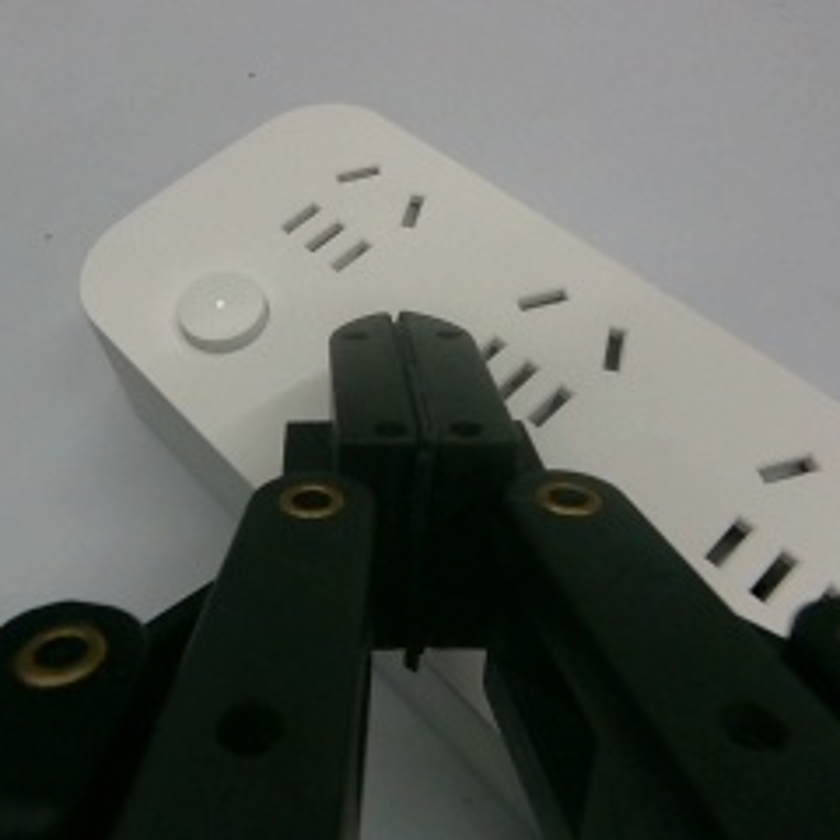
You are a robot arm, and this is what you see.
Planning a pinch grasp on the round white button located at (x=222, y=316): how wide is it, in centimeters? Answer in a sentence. The estimated width of the round white button located at (x=222, y=316) is 1.4 cm.
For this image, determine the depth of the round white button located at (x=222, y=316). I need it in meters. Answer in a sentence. The round white button located at (x=222, y=316) lies at roughly 0.119 m from the camera.
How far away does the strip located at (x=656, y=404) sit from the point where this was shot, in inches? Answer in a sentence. From where the picture was taken, the strip located at (x=656, y=404) is about 4.2 in away.
